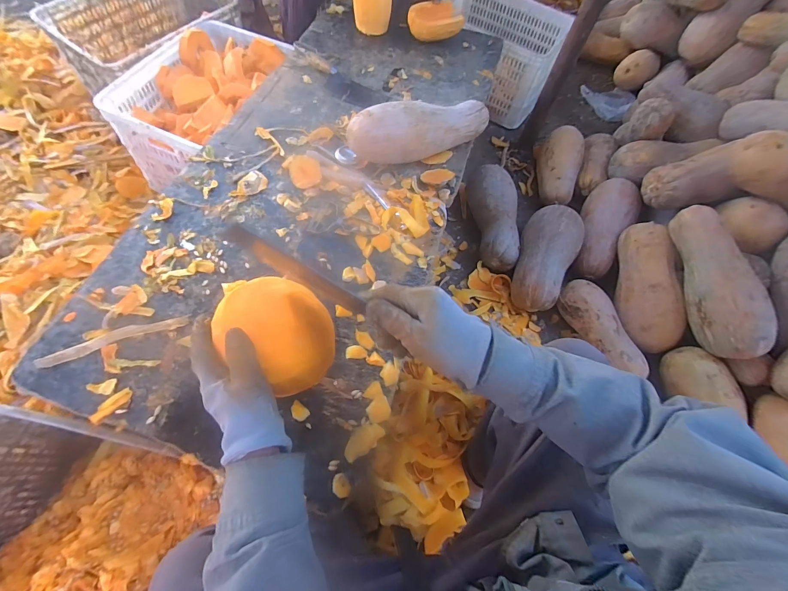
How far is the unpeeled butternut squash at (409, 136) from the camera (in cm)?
80.3
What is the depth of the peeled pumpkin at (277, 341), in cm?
42.1
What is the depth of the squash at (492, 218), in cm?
110.2
